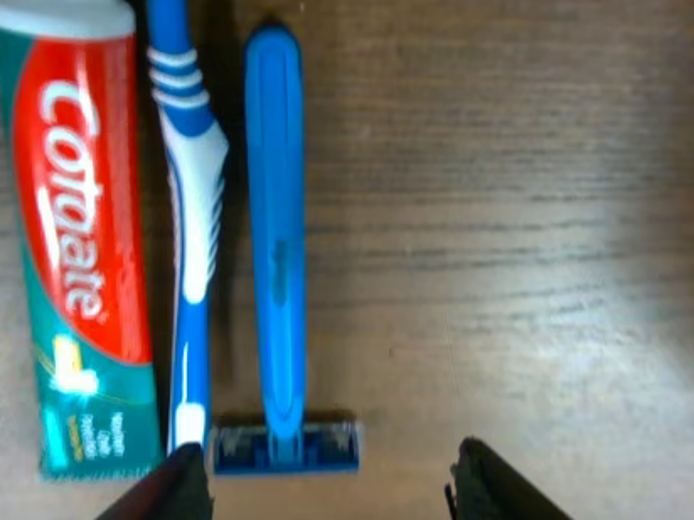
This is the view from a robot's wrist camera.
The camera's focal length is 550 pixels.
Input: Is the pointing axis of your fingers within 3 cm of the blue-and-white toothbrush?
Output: No
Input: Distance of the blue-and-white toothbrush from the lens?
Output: Approx. 10.0 cm
